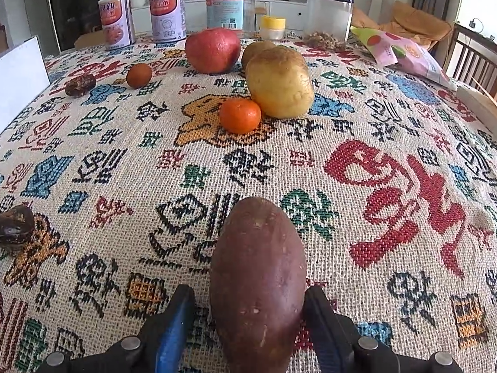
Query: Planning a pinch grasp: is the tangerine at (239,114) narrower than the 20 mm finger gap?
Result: No
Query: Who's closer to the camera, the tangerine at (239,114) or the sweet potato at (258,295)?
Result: sweet potato
